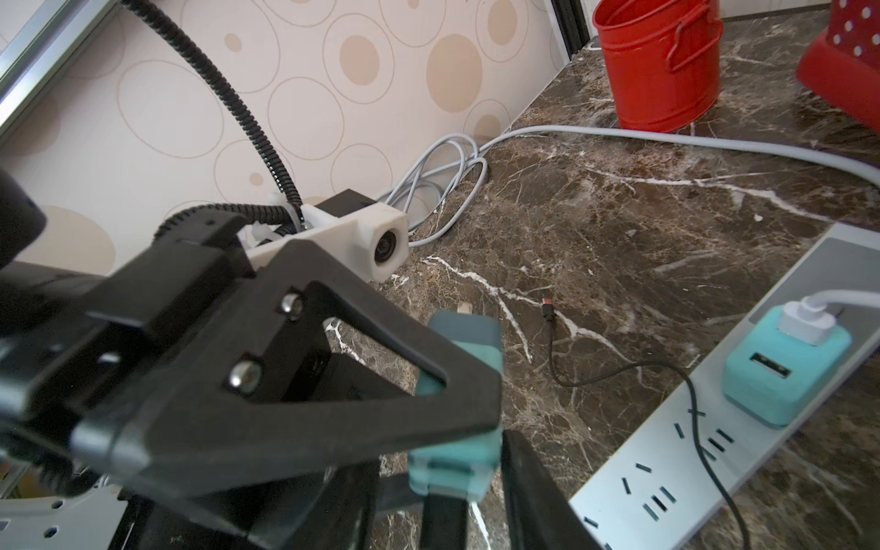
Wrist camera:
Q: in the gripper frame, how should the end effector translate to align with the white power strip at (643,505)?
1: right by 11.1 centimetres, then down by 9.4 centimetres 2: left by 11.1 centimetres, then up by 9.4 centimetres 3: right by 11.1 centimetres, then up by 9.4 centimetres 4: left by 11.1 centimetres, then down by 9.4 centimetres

1

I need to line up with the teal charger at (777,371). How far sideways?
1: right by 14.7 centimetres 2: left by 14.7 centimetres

1

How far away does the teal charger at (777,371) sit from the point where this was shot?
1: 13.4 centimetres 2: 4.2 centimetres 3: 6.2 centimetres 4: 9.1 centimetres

1

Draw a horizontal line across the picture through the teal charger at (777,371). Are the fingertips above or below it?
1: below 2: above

1

